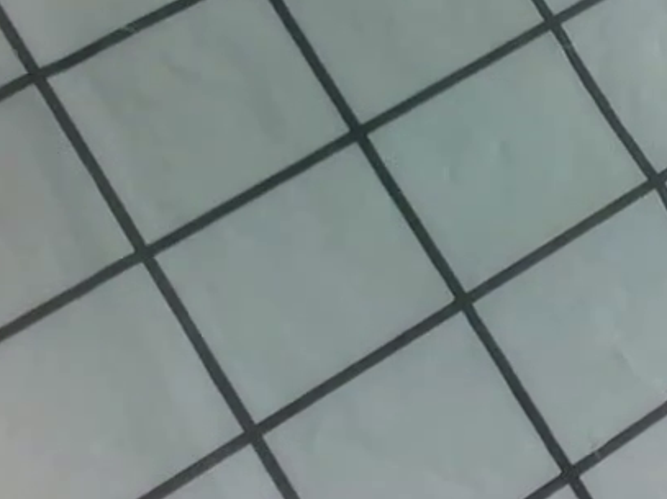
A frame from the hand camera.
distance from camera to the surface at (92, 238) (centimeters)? 29.0
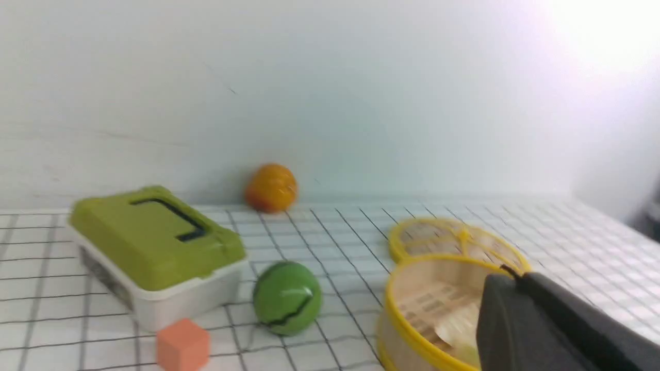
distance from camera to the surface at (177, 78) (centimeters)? 65.6
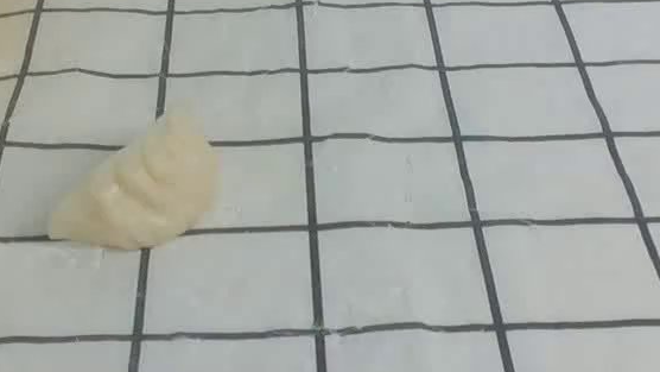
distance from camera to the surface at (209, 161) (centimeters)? 31.4
